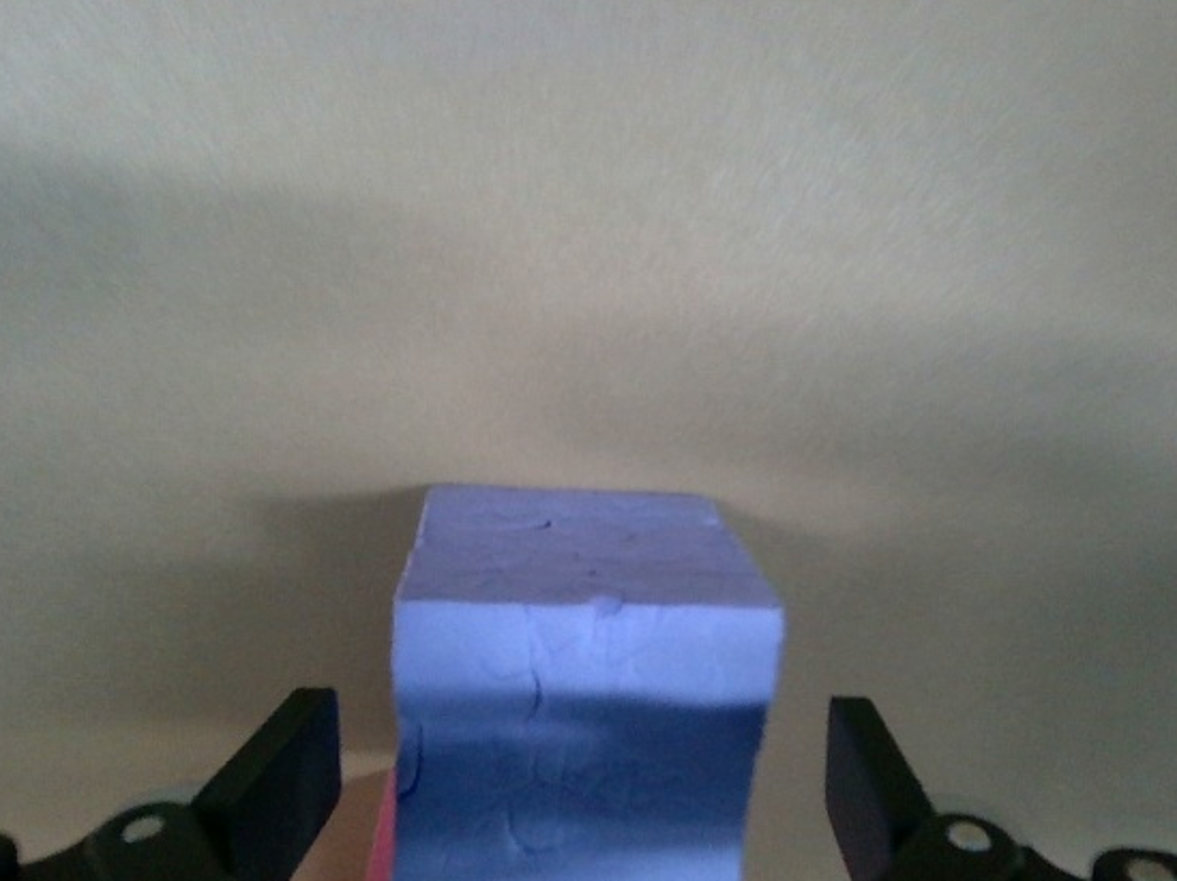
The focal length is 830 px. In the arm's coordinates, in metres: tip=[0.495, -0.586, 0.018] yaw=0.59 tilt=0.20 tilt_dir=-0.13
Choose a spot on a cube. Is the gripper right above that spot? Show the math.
Cube: at (590, 635)
Spot straight below the gripper: (584, 739)
Error right in the picture ≈ -0.001 m
Error up in the picture ≈ 0.040 m
Picture right, in the arm's axes = (cos(yaw), sin(yaw)) = (cos(0.59), sin(0.59)) = (0.831, 0.556)
Picture up, in the arm's axes = (-sin(yaw), cos(yaw)) = (-0.556, 0.831)
Move = error right × picture right + error up × picture up = -0.001 × (0.831, 0.556) + 0.040 × (-0.556, 0.831) = (-0.023, 0.033) m
Target = tip + move = (0.495, -0.586) + (-0.023, 0.033) = (0.472, -0.553) m
Length of the move = √((-0.023)² + 0.033²) = 0.040 m
Lined up (within 0.02 m)? 0.040 ≥ 0.02, so no
